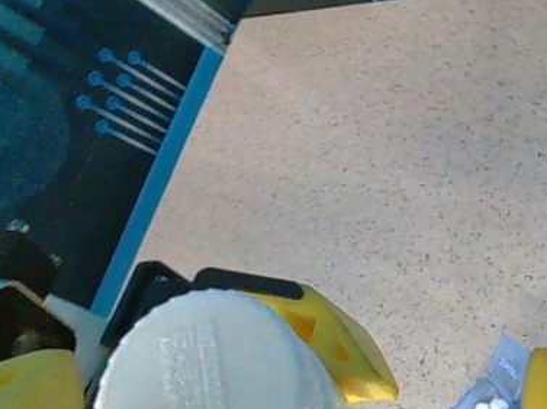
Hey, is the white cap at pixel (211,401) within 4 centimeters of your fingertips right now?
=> Yep.
